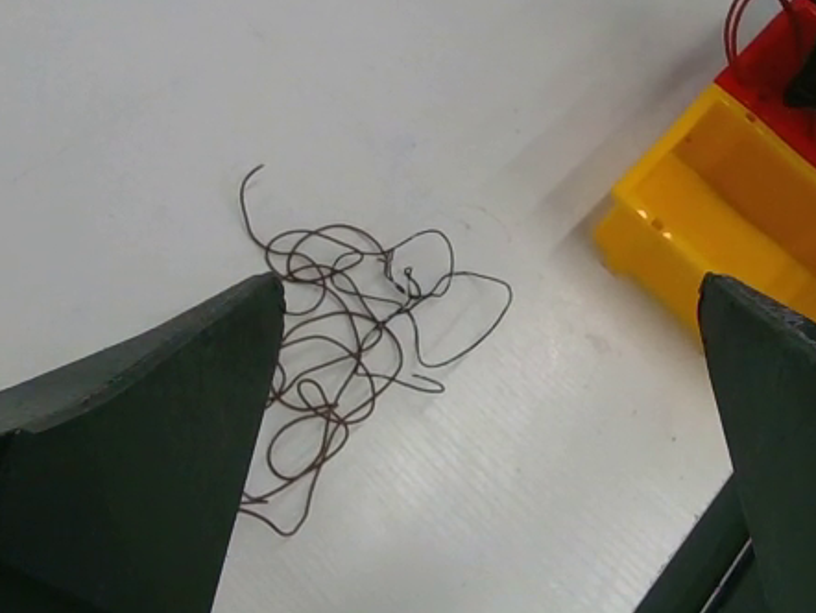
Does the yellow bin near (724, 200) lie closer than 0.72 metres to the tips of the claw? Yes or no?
Yes
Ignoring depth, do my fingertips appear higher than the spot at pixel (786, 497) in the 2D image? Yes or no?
Yes
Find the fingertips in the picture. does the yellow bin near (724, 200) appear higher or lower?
Higher
